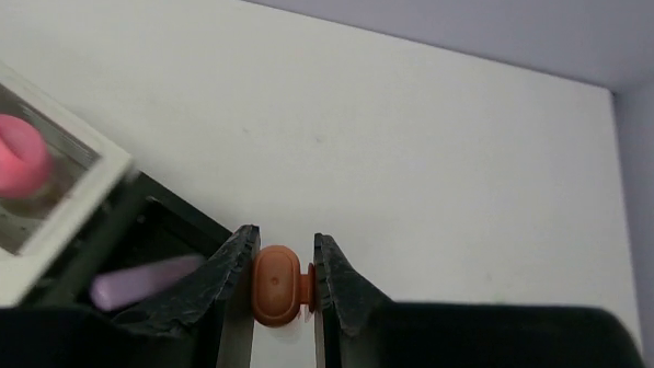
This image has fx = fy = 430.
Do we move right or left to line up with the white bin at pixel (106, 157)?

left

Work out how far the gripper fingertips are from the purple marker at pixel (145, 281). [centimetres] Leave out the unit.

16.1

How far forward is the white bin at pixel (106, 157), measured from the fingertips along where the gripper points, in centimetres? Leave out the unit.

10.1

